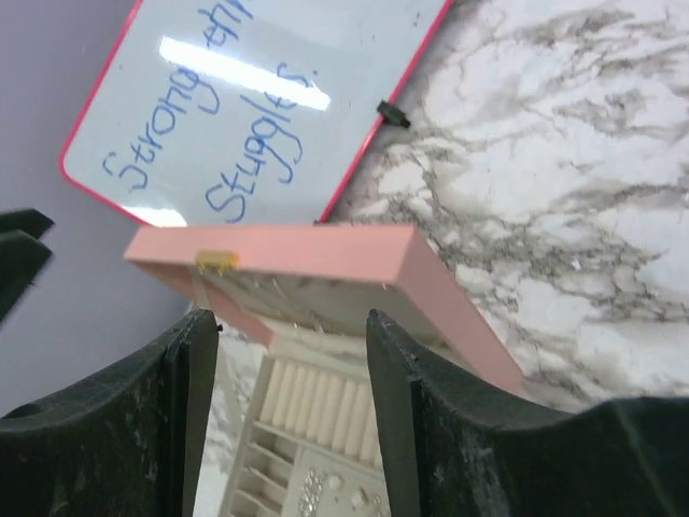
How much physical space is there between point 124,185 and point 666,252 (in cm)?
51.3

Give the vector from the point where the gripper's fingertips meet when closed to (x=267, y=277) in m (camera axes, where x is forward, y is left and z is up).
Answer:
(0.102, 0.024, 0.010)

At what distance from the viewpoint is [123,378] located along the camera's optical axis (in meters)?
0.087

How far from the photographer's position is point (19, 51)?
19.58 inches

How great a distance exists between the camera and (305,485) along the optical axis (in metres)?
0.374

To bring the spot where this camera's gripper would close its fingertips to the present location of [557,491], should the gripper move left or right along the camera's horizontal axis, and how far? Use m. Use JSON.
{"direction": "right", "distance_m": 0.036}

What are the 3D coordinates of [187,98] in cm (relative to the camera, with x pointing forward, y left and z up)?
(50.6, 17.4, 17.8)

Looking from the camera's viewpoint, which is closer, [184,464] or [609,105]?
[184,464]

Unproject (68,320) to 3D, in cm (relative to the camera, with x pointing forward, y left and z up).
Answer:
(59.0, 36.8, -8.2)

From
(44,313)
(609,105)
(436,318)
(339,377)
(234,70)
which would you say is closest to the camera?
(436,318)

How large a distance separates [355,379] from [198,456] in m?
0.267

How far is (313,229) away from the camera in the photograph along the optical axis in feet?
0.742

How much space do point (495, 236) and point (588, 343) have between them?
0.388 ft

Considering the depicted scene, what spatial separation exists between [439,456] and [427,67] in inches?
21.69

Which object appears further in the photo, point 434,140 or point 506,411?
point 434,140

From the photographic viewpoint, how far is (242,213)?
1.720 ft

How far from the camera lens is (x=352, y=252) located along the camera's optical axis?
20.8cm

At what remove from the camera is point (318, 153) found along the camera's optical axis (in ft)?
1.715

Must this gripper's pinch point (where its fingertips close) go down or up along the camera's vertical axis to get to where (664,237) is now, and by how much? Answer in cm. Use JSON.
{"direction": "up", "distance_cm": 3.5}

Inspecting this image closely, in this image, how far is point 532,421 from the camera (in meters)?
0.063

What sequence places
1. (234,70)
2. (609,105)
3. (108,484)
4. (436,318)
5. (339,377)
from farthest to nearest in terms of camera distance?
(234,70) → (609,105) → (339,377) → (436,318) → (108,484)

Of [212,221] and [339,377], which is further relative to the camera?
[212,221]

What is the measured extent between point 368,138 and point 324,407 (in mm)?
295

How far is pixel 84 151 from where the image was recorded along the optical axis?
0.503 metres

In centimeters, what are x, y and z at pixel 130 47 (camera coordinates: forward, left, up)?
(49.4, 23.5, 23.2)

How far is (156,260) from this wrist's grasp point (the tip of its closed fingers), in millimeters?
177

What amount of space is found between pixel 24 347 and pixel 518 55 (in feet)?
2.193
